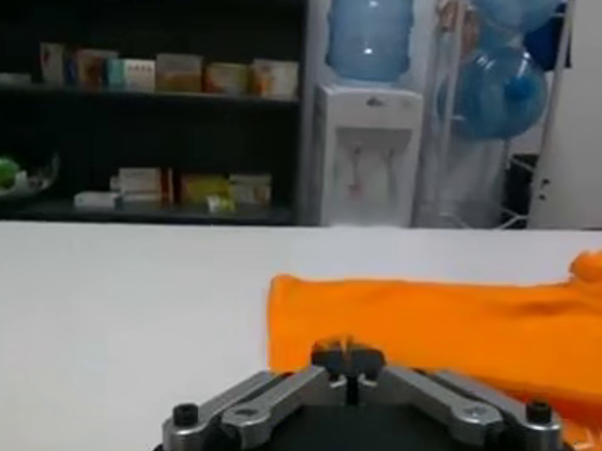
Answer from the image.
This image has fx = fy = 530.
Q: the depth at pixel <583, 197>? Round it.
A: Its depth is about 215 cm.
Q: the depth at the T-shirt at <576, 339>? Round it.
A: Its depth is about 43 cm.
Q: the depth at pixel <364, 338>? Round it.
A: Its depth is about 42 cm.
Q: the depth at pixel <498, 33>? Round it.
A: Its depth is about 164 cm.
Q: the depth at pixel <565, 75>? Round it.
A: Its depth is about 199 cm.
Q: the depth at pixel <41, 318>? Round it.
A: Its depth is about 44 cm.
